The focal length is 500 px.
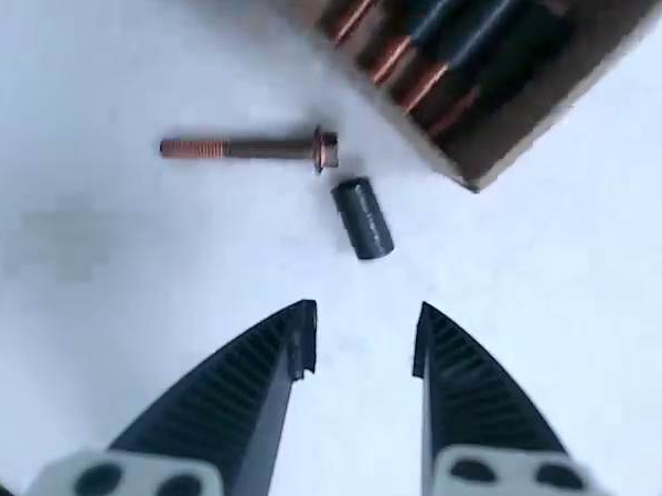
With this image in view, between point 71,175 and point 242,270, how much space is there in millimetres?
86

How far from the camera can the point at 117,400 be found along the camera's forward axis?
0.835ft

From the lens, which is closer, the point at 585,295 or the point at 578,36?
the point at 578,36

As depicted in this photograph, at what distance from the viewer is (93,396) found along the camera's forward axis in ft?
0.833

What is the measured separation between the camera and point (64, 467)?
0.250 feet

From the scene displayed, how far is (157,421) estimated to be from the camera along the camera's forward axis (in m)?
0.090

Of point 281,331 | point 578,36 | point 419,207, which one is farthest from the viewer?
point 419,207

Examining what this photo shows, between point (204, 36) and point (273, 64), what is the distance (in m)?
0.030

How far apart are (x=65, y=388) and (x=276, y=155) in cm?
15.9

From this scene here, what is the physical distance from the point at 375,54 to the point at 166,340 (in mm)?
164

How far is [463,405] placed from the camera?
94 mm

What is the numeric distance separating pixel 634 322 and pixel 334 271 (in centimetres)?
14.5

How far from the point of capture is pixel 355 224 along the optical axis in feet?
0.696

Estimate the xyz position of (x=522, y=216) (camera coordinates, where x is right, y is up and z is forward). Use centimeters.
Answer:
(8.7, 1.4, 22.3)

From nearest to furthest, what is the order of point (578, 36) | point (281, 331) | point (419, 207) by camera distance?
1. point (281, 331)
2. point (578, 36)
3. point (419, 207)

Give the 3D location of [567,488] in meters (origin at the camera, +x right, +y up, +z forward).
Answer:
(0.035, -0.036, 0.073)

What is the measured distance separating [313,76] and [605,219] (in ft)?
0.475

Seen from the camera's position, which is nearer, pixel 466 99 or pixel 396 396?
pixel 466 99

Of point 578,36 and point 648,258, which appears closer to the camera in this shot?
point 578,36

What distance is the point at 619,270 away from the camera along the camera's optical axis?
227 mm

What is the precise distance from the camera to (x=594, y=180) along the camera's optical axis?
0.713 ft

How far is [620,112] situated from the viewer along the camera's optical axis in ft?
0.689

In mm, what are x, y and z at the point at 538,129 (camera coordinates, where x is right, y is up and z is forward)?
(66, 38, 157)
